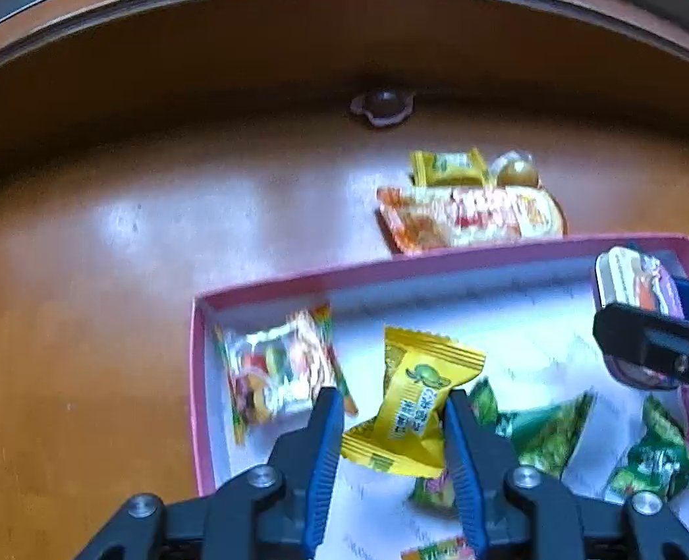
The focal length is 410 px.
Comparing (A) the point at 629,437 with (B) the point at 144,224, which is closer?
(A) the point at 629,437

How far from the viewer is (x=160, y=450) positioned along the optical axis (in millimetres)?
169

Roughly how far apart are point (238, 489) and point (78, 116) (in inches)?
12.82

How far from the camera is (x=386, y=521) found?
15.0cm

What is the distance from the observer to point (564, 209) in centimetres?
25.6

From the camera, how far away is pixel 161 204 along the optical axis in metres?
0.236

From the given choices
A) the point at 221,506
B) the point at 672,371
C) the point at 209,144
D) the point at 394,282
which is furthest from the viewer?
the point at 209,144

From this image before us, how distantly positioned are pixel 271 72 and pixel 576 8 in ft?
0.862

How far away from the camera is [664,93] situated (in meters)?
0.308

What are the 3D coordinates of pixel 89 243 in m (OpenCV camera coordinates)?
(-0.162, -0.023, 0.220)

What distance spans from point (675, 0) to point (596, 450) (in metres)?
0.565

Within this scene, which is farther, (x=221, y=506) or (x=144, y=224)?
(x=144, y=224)

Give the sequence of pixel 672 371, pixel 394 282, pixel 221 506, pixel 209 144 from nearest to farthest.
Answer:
pixel 221 506 < pixel 672 371 < pixel 394 282 < pixel 209 144

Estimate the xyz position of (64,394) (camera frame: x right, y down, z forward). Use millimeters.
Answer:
(-156, 60, 177)

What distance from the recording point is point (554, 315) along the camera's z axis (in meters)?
0.200

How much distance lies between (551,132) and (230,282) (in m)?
0.282

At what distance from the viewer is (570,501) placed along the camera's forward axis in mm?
64

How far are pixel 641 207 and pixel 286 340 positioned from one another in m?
0.297

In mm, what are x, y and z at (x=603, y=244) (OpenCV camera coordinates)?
(146, -21, 197)

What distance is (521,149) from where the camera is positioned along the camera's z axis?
0.927 feet

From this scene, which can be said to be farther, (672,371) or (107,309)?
(107,309)

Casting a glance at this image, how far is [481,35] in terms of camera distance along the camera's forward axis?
266mm

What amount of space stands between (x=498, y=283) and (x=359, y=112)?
165 millimetres
